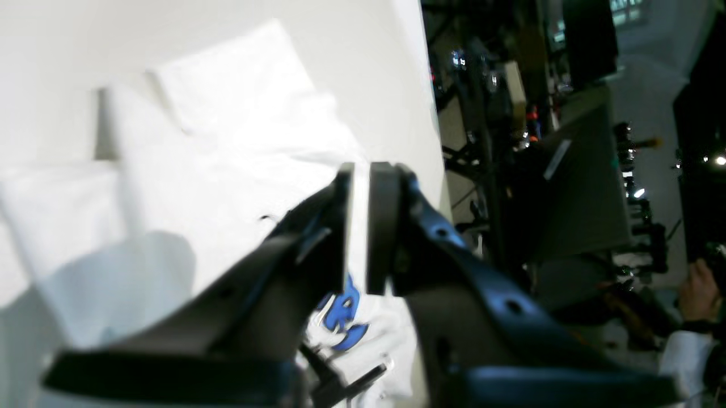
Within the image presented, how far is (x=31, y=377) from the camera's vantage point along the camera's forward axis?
0.587 ft

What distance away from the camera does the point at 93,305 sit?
0.20 m

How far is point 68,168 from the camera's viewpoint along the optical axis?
206mm

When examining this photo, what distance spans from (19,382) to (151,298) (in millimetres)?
77

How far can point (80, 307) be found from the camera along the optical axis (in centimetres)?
20.0

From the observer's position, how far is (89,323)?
0.664 ft

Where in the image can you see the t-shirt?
(227, 148)

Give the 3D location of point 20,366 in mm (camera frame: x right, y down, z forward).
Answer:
(-207, 94, 176)

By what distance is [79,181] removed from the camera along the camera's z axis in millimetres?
209

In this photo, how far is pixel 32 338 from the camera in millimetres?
183

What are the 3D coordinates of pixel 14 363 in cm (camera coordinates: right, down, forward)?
(-20.9, 9.2, 17.5)

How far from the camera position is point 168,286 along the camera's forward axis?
0.24m
